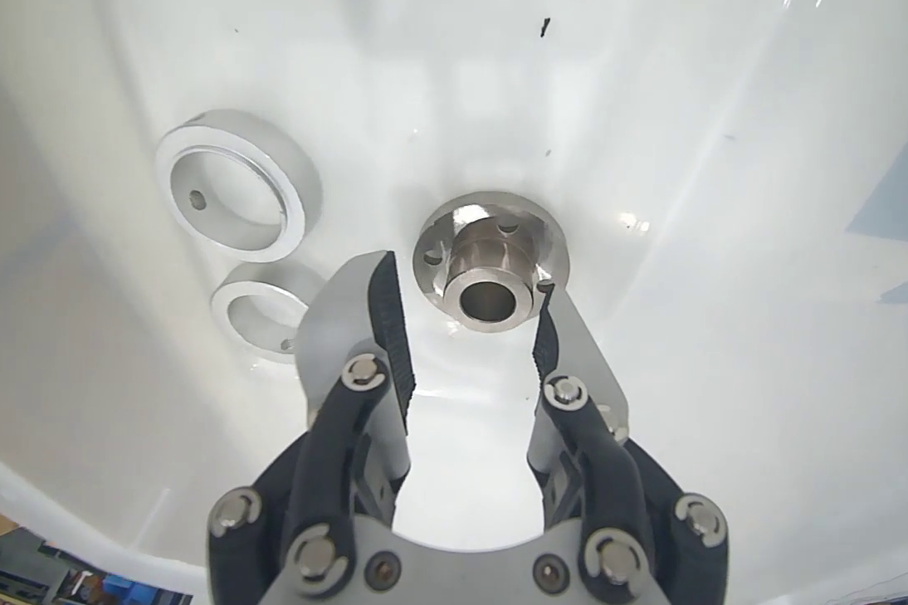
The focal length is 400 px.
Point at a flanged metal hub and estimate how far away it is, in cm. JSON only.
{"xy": [492, 248], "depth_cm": 12.4}
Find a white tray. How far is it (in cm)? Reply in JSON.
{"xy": [614, 59], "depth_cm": 10.3}
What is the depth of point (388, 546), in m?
0.06
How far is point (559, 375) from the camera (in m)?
0.10
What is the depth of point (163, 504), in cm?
15.4
